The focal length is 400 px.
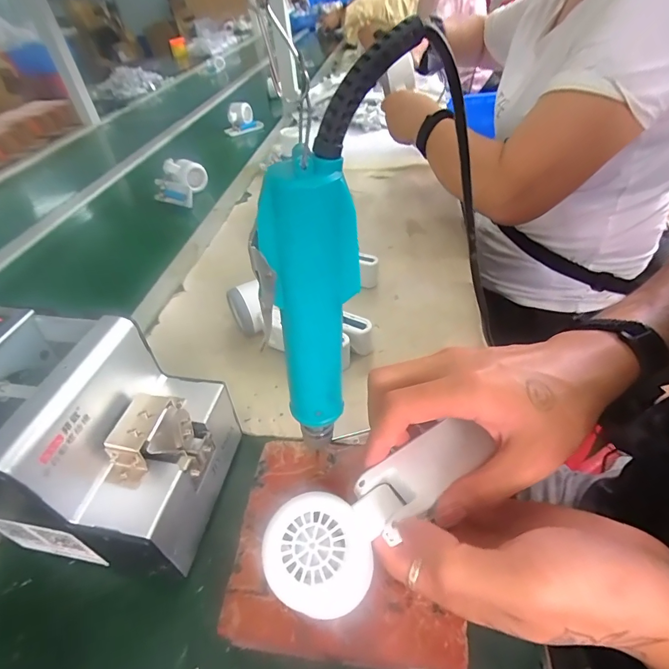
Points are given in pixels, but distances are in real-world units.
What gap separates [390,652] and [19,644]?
25.1 cm

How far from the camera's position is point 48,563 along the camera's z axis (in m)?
0.301

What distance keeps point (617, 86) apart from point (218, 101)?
1398 millimetres

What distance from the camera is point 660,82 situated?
1.400 feet

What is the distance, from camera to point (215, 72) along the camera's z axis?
6.840ft

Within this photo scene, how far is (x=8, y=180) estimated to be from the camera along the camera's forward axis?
1.126 m

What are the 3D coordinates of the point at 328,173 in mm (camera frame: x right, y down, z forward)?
(-3, -65, 161)

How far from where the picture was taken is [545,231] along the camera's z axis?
2.051 ft

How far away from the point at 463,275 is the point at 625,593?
0.400 metres

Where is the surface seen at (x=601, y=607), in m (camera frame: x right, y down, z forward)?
(0.112, 0.116, 0.172)

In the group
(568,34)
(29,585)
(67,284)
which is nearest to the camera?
(29,585)

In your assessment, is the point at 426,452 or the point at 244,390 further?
the point at 244,390

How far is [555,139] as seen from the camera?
17.89 inches

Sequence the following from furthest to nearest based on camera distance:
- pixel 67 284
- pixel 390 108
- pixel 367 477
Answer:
pixel 67 284 > pixel 390 108 > pixel 367 477

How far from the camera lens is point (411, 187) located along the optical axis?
28.45 inches

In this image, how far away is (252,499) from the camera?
290mm

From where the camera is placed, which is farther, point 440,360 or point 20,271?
point 20,271

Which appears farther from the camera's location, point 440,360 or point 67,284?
point 67,284

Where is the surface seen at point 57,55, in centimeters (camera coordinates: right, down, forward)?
(-80.4, -81.0, 112.8)

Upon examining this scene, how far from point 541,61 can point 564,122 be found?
0.169m

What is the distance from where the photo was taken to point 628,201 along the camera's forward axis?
0.562 m

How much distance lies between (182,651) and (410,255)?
0.490 metres

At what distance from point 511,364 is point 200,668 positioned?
0.274m
